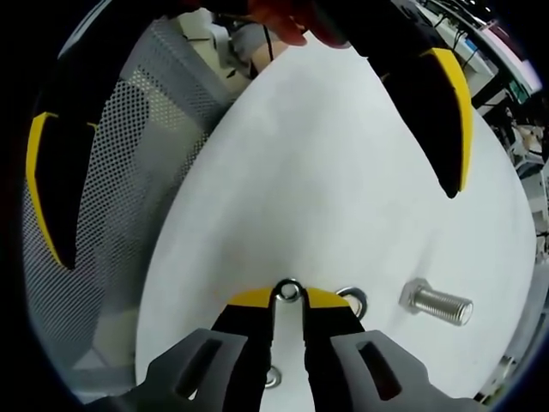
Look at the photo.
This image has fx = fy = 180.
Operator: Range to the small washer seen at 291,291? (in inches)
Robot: Approximately 4.7 in.
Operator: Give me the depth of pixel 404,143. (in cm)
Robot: Approximately 13.8 cm.
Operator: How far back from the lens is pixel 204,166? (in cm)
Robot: Approximately 13.5 cm.
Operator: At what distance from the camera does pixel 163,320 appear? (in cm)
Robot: Approximately 11.5 cm.
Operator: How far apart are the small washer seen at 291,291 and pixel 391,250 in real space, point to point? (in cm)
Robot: Approximately 8.5 cm.
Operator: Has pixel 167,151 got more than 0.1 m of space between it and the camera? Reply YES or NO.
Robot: YES.
